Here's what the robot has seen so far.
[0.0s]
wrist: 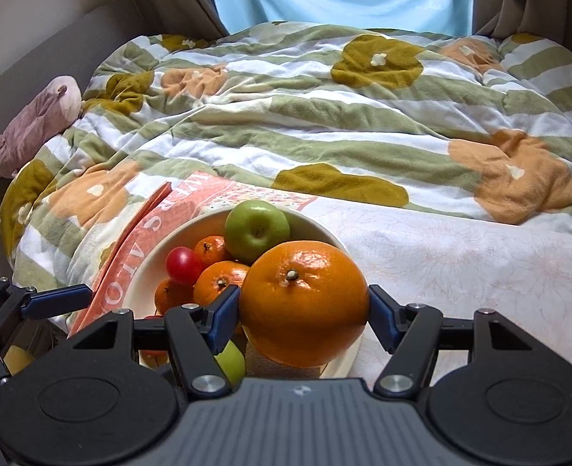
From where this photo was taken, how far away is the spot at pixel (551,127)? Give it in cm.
49.4
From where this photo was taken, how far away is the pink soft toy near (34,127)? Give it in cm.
74.0
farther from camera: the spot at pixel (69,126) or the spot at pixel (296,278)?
spot at pixel (69,126)
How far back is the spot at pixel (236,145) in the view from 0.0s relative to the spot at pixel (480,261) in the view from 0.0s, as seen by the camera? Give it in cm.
49.8
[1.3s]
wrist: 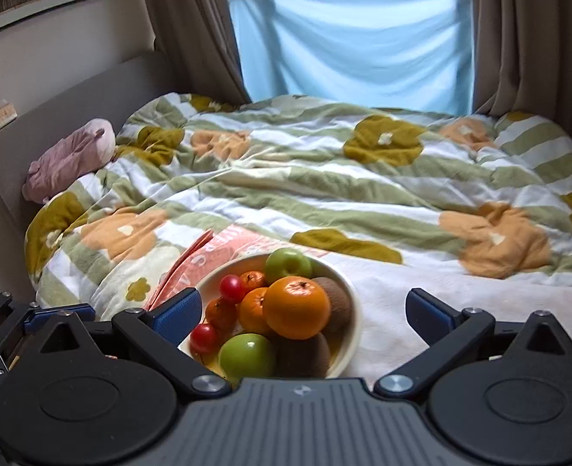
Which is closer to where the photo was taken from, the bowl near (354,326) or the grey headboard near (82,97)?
bowl
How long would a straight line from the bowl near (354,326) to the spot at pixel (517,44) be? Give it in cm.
113.5
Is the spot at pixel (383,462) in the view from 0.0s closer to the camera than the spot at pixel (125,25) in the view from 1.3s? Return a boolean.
true
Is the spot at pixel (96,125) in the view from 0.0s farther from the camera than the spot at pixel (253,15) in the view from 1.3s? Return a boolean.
false
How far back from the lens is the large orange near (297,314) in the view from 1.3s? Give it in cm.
27.0
